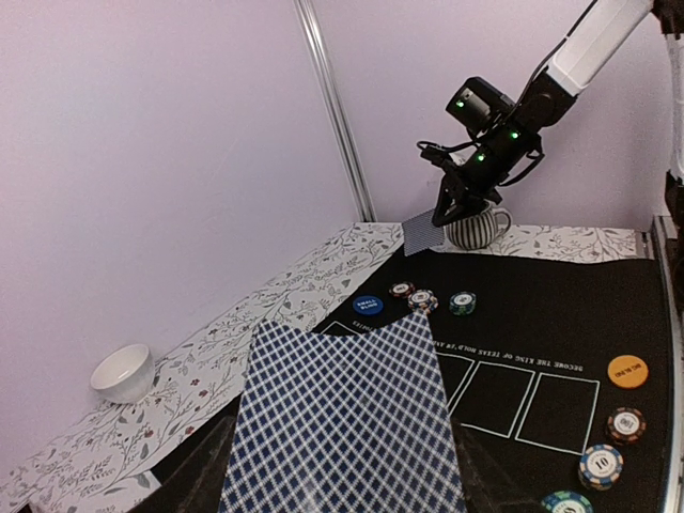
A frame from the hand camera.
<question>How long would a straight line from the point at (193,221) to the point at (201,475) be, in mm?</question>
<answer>654 mm</answer>
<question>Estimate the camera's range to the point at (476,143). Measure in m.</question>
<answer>0.484 m</answer>
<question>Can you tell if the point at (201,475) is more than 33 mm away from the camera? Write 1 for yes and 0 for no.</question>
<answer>1</answer>
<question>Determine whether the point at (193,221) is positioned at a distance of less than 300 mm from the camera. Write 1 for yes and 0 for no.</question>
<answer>0</answer>
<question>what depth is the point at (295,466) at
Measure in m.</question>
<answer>0.077 m</answer>
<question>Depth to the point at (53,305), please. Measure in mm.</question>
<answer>465 mm</answer>
